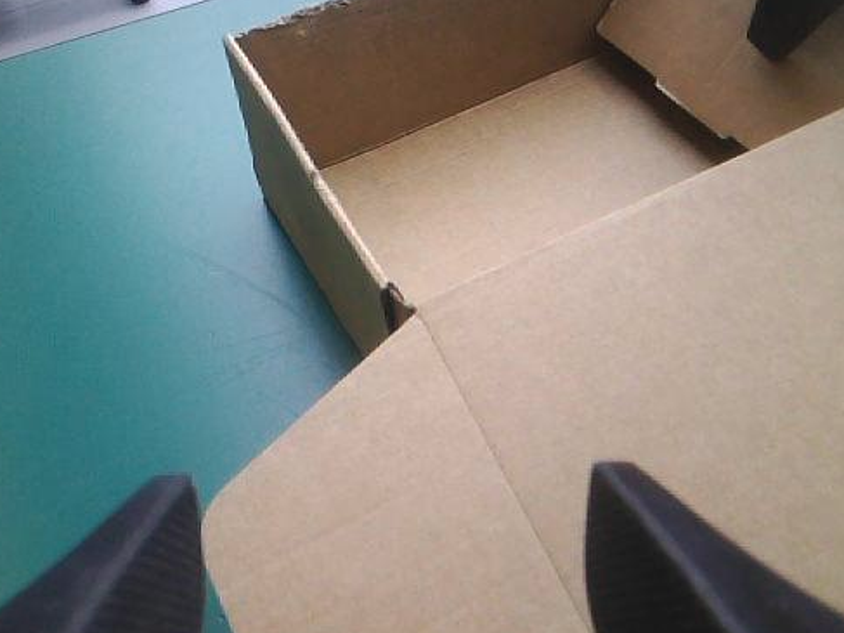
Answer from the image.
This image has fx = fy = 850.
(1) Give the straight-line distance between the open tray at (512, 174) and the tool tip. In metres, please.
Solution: Roughly 0.365m
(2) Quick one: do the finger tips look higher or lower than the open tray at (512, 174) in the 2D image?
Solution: Lower
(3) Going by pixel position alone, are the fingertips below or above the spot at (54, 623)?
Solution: Above
